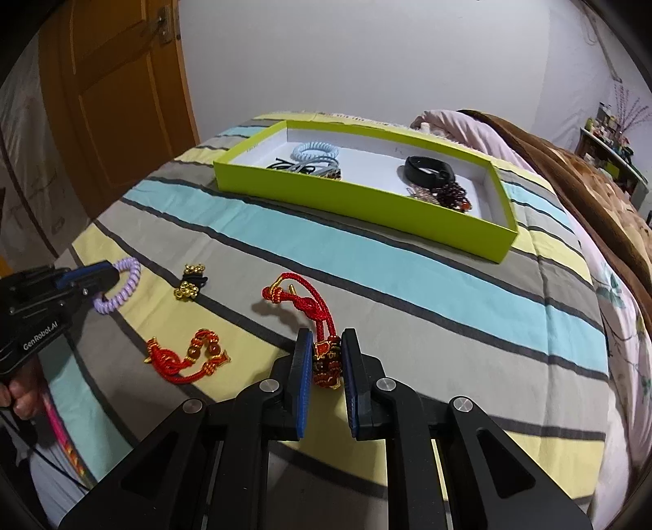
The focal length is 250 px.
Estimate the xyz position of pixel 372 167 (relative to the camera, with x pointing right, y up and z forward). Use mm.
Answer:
(54, 119, 261)

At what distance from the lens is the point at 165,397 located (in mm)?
108

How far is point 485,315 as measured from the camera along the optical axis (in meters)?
0.141

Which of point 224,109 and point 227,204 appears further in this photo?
point 224,109

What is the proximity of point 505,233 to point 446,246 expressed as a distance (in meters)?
0.050

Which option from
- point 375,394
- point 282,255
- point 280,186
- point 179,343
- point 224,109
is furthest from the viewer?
point 224,109

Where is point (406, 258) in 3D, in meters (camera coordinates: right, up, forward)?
(0.059, 0.011, 0.173)

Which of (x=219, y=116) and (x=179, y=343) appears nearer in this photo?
(x=179, y=343)

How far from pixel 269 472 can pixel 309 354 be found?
0.212 feet

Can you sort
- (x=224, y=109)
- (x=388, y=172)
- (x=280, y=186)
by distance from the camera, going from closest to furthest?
(x=280, y=186) → (x=388, y=172) → (x=224, y=109)

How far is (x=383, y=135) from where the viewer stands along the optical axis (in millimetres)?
273

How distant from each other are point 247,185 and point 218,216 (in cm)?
4.0

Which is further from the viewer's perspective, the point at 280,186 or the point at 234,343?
the point at 280,186

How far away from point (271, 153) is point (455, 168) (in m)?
0.235

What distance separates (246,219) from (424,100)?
1.355 meters

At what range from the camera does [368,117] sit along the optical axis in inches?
44.33

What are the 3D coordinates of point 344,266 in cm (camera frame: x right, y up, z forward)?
(1.4, 0.5, 16.9)

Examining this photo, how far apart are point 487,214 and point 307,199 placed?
0.181 meters

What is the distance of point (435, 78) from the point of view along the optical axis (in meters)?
0.926

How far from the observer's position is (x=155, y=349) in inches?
4.60

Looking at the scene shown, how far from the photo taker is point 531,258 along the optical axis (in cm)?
17.1

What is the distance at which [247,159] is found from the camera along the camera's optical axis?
0.852 feet

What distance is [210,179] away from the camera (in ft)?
0.836
